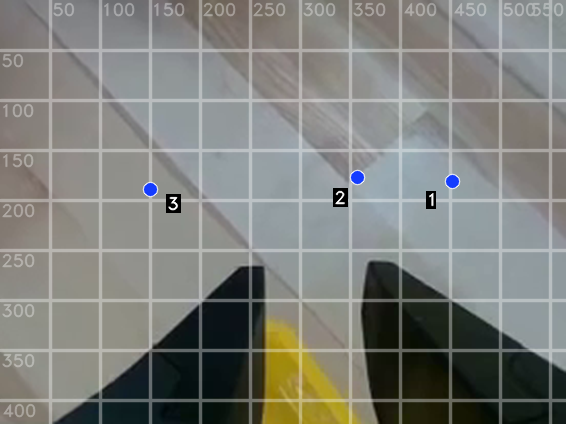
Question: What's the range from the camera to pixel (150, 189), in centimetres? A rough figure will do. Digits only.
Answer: 26

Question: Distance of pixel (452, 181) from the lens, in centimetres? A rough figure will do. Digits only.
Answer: 26

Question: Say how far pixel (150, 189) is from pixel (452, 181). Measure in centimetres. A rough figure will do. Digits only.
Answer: 12

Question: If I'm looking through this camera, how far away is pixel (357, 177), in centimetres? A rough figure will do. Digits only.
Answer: 26

